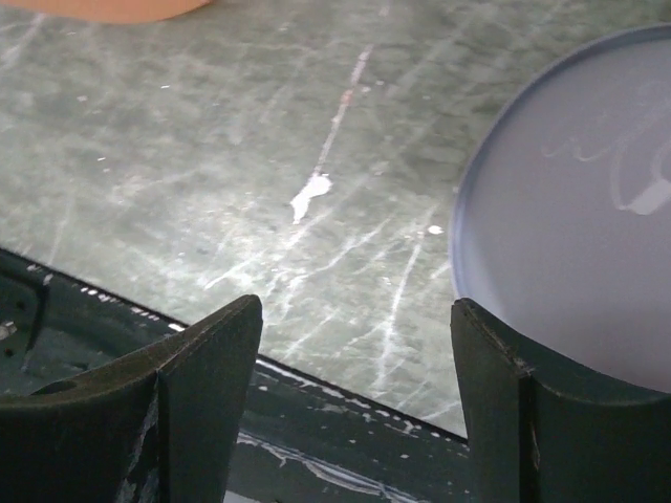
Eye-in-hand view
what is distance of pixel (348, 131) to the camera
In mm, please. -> 279 millimetres
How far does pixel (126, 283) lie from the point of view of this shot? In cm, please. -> 33 centimetres
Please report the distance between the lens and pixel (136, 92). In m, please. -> 0.29 metres
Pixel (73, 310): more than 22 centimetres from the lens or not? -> yes
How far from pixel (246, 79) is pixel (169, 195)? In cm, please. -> 9 centimetres
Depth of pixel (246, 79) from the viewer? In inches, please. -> 11 inches
